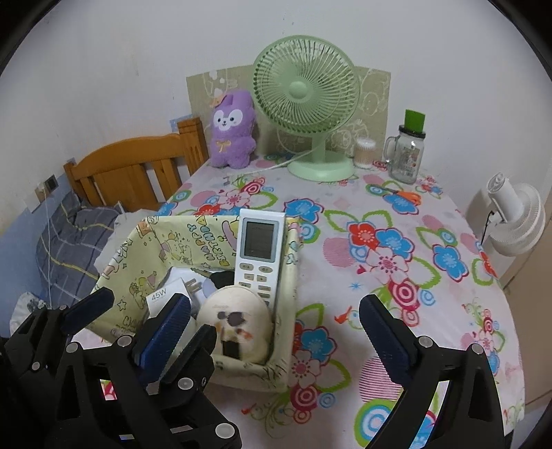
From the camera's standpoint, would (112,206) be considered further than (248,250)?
Yes

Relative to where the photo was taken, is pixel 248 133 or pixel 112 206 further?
pixel 112 206

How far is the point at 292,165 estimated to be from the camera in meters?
0.515

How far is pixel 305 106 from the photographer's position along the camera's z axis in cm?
33.5

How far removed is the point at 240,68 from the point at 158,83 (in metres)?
0.291

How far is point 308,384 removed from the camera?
17.6 cm

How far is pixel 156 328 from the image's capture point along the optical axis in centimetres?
7.6

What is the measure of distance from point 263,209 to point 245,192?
84mm

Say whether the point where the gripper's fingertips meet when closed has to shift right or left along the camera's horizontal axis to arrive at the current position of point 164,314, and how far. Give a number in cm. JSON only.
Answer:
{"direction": "left", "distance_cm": 5.3}

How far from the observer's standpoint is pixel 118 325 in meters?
0.173

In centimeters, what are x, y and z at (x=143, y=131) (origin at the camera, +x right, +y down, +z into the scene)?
(-48.8, -39.1, 61.2)

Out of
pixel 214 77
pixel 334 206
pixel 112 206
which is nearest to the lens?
pixel 334 206

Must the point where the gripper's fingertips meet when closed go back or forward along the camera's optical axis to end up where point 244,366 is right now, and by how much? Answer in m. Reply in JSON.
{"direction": "back", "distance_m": 0.018}

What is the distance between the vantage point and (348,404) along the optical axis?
0.152 m

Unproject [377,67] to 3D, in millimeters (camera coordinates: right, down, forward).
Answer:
(280, -456, 385)

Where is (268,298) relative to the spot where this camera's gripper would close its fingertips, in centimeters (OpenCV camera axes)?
(-0.7, 2.6, 7.9)

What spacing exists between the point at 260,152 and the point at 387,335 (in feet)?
2.084

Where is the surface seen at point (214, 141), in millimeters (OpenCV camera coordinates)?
(-163, -262, 525)

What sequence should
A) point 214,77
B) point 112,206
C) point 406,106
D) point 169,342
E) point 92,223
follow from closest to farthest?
point 169,342 < point 406,106 < point 214,77 < point 92,223 < point 112,206

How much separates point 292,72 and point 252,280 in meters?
0.352

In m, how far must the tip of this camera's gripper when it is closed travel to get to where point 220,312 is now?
0.083

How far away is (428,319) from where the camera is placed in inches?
8.07

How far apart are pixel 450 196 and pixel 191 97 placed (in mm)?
952

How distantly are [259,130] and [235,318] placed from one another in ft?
1.839

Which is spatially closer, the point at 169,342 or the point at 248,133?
the point at 169,342

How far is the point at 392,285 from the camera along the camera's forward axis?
254 mm

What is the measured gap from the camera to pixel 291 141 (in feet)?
1.936
